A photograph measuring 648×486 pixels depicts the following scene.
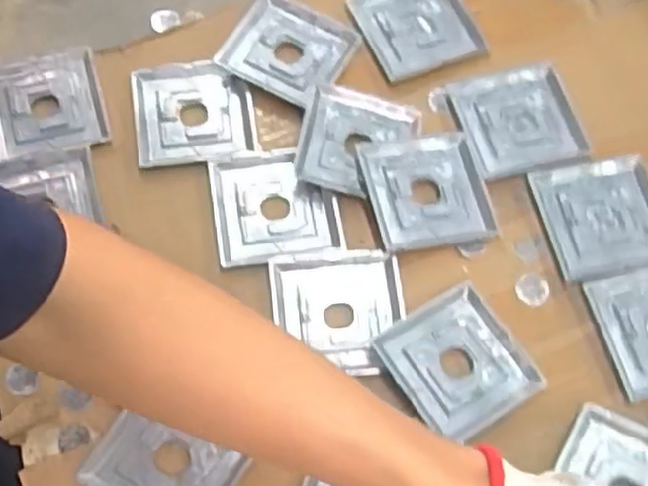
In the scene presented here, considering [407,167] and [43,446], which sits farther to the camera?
[407,167]

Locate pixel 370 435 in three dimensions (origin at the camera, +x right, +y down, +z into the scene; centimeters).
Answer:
(2.1, 8.7, 31.7)

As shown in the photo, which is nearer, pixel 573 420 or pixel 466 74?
pixel 573 420

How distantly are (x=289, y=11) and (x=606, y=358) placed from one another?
369 millimetres

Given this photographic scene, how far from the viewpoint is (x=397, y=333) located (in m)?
0.483

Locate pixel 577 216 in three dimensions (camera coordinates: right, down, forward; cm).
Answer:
(18.6, -1.7, 54.6)

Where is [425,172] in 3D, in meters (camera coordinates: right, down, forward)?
(0.075, -0.050, 0.550)

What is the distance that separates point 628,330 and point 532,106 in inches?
7.52

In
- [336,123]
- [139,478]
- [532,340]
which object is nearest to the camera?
[139,478]

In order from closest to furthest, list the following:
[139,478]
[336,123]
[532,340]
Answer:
[139,478] < [532,340] < [336,123]

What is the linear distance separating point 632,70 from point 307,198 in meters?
0.285

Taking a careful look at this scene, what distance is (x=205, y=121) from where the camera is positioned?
22.49 inches

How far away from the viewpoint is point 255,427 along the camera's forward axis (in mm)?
314

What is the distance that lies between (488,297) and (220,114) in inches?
9.77

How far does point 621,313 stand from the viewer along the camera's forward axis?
50.9 centimetres

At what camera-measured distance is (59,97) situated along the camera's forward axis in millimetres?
575

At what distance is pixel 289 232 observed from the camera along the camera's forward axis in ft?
1.731

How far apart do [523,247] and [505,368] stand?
9.7 cm

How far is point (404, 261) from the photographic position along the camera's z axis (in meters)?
0.513

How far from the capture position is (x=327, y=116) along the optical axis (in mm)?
570

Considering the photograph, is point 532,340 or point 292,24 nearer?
point 532,340

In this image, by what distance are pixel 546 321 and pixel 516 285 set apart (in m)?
0.033

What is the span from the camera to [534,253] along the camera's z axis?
1.739ft
